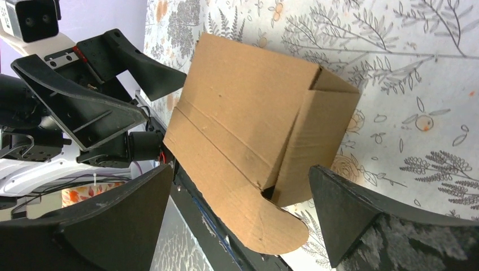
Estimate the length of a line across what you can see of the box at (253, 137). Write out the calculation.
Real size ≈ 13.9 cm
Opposite edges: (223, 222), (284, 54)
Apparent size = √((284 − 223)² + (222 − 54)²) = 179 px
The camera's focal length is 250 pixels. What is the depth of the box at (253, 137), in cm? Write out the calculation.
Distance = focal length × real size / apparent size = 250 × 13.9 / 179 = 19.4 cm
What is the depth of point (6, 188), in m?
0.453
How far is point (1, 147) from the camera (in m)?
0.339
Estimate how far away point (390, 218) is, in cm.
6.9
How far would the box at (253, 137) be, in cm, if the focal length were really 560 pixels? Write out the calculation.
Distance = focal length × real size / apparent size = 560 × 13.9 / 179 = 43.5 cm
